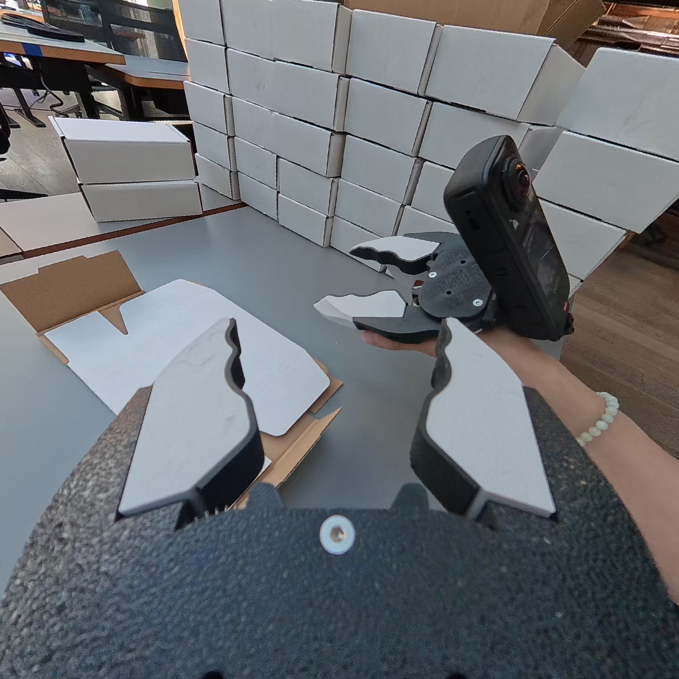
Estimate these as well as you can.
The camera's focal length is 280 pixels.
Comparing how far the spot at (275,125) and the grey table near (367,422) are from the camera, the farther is the spot at (275,125).
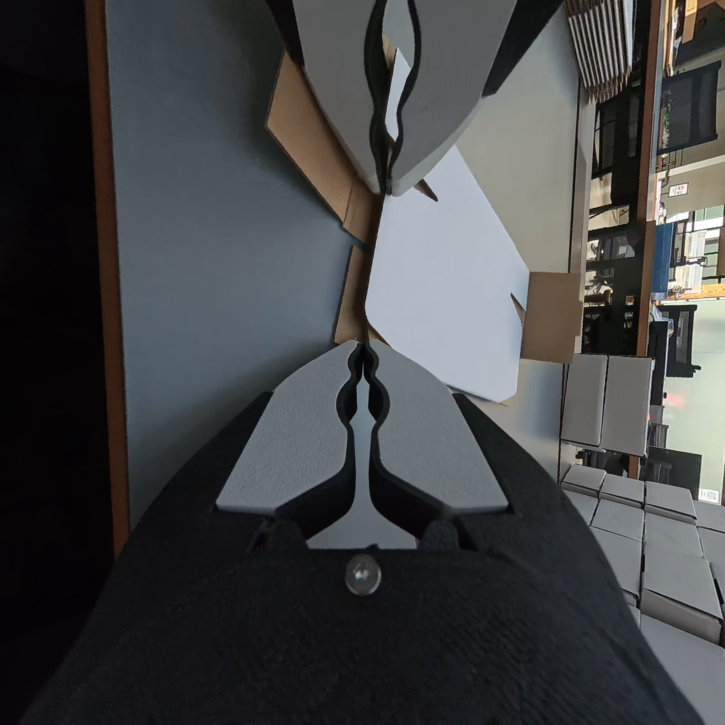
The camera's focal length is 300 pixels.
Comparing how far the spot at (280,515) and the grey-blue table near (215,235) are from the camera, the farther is the grey-blue table near (215,235).
